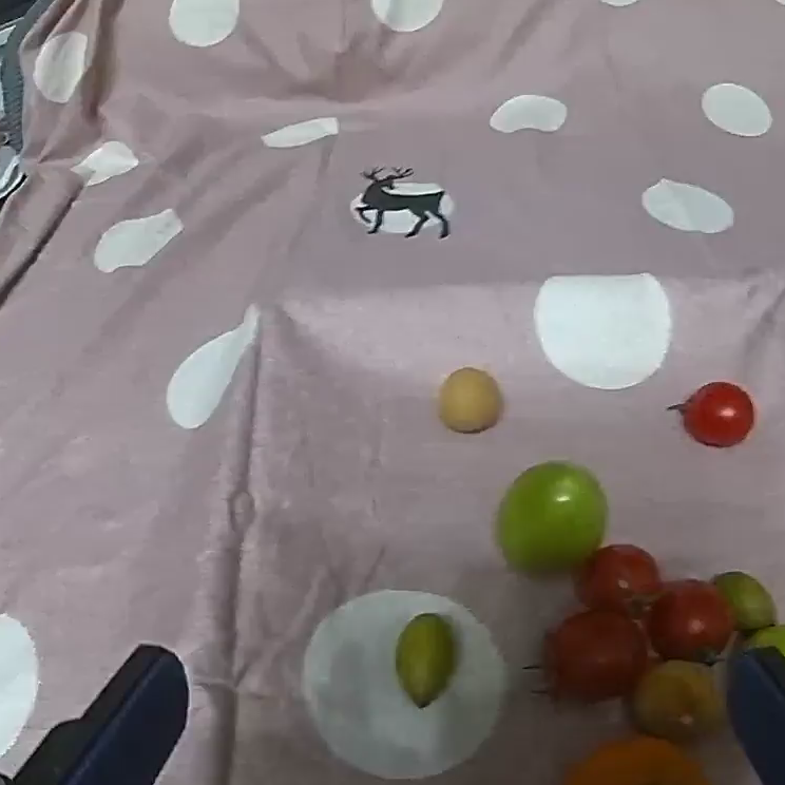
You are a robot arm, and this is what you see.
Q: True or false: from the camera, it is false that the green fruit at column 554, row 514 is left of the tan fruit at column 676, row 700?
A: false
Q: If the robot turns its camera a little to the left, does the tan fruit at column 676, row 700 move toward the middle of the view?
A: no
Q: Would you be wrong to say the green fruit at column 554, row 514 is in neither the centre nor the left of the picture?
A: no
